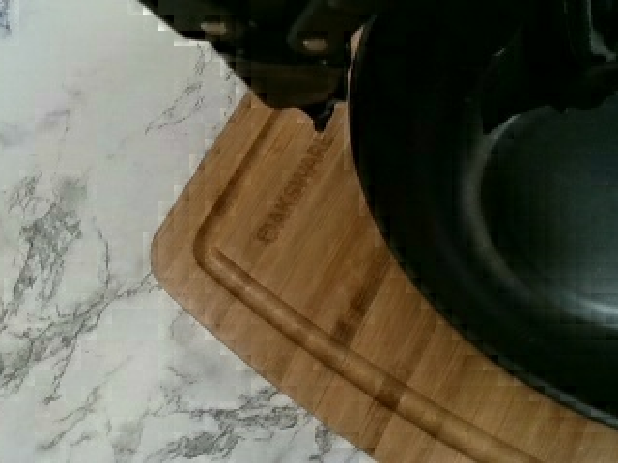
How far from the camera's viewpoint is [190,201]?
0.750 ft

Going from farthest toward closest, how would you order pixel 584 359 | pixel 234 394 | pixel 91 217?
pixel 91 217 → pixel 234 394 → pixel 584 359

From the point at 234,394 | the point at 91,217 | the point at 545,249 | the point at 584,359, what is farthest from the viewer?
the point at 91,217

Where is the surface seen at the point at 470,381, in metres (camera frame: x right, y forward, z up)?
(0.051, 0.190, -0.047)

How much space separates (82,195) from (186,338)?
85mm

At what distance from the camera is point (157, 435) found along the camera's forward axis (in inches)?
8.62

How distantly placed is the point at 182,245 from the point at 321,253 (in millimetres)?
53

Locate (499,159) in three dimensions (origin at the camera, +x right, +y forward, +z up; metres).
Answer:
(0.066, 0.208, 0.025)

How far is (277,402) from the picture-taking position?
8.49 inches

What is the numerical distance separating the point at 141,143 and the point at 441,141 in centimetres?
13.7

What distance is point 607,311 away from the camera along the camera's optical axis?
18.7 centimetres

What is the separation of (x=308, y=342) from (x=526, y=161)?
0.320 feet

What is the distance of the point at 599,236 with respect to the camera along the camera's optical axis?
0.20 metres

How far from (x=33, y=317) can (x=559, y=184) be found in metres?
0.21

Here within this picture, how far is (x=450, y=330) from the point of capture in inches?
7.74

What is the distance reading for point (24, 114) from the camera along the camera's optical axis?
28.7 cm

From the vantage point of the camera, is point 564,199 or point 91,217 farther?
point 91,217

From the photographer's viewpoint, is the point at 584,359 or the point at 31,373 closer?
the point at 584,359

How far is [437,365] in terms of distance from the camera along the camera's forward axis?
19.3 cm

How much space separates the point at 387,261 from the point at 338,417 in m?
0.06

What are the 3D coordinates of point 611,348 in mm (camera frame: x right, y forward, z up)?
(90, 180, -35)

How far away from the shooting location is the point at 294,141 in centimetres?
23.1
